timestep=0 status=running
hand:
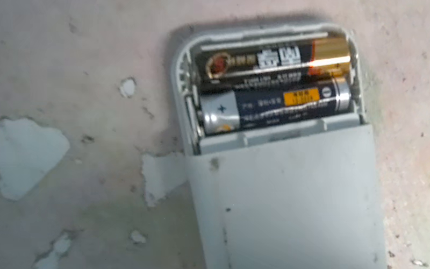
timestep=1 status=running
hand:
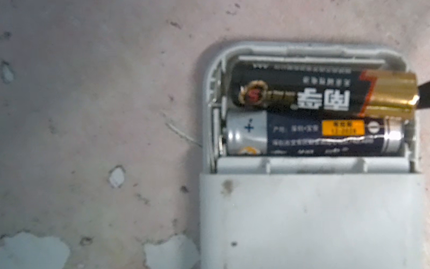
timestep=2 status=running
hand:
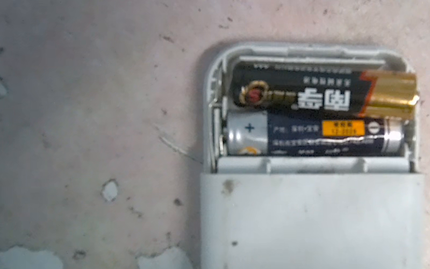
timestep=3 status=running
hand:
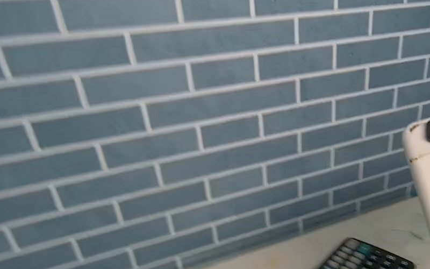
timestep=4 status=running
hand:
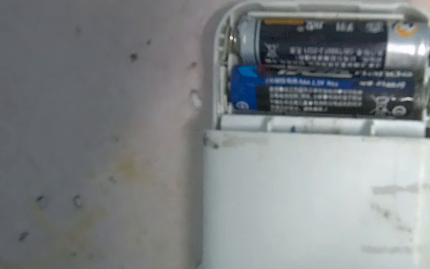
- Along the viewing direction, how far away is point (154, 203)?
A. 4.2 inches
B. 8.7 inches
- A.
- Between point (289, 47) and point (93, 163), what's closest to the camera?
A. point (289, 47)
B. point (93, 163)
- A.
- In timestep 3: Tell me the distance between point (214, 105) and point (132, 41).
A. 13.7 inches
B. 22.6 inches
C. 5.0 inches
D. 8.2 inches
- C.
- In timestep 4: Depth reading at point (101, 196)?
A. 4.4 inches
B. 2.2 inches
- A.
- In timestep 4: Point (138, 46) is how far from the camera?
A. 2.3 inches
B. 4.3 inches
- B.
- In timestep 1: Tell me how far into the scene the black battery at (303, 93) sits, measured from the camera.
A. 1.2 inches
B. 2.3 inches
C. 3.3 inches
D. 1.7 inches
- C.
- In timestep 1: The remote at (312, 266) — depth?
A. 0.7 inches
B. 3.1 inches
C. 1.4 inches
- B.
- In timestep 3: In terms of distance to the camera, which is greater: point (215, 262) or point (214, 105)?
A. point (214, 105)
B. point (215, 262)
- B.
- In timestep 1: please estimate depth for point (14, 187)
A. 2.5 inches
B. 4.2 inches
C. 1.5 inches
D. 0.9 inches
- B.
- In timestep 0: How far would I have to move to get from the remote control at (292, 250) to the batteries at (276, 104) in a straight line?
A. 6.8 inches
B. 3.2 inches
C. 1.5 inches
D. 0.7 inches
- C.
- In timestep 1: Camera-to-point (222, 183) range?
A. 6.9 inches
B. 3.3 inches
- B.
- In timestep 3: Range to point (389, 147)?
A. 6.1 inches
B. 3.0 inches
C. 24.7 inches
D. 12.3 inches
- C.
